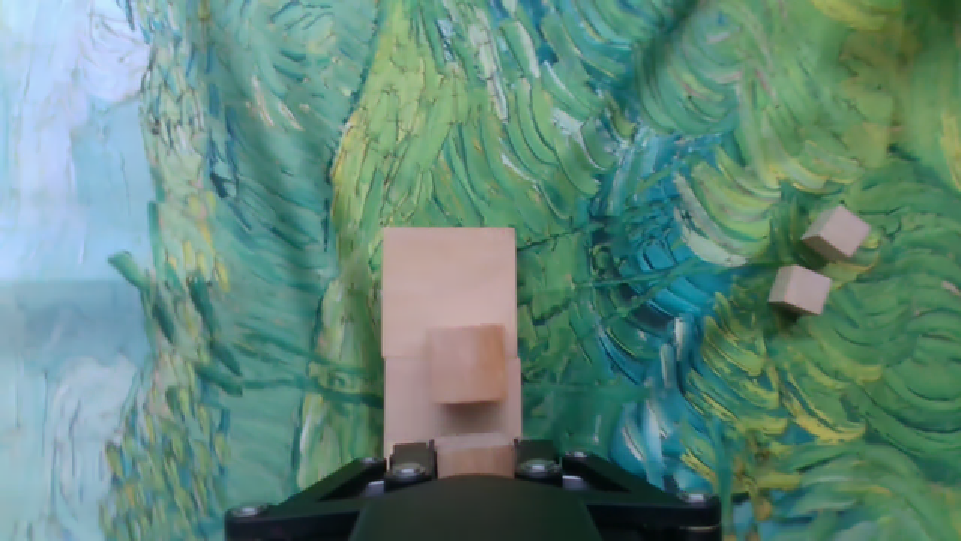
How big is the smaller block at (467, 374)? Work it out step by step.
Physical size ~ 3.0 cm
Edge pixels: (465, 327), (469, 402)
Apparent size = sqrt((469 - 465)**2 + (402 - 327)**2) = 75 px
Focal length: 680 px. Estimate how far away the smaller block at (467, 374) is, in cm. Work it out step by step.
Depth = focal length * physical size / apparent size = 680 * 3.0 / 75 = 27.2 cm
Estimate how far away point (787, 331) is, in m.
0.362
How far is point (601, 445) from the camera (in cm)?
35.4
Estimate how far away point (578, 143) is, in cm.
36.8
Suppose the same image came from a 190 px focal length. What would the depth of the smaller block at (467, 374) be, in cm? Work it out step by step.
Depth = focal length * physical size / apparent size = 190 * 3.0 / 75 = 7.6 cm
